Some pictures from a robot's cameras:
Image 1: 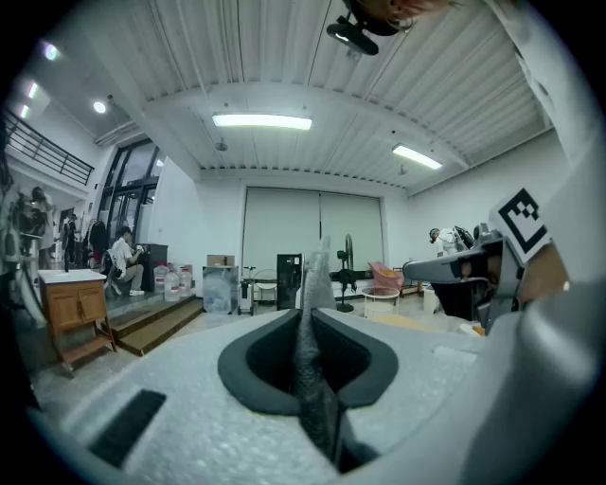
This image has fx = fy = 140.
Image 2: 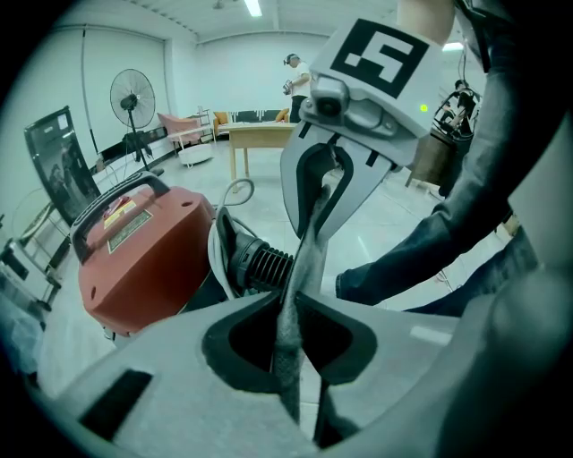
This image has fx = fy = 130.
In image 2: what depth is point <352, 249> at Approx. 0.65 m
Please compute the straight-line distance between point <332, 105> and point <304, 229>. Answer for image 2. Approx. 0.11 m
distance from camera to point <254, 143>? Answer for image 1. Approx. 2.29 m
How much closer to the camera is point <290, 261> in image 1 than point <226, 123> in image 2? 0.36 m
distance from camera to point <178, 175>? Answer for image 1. Approx. 2.82 m
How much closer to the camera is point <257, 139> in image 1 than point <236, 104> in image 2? 0.44 m
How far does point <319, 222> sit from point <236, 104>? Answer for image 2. Approx. 4.14 m
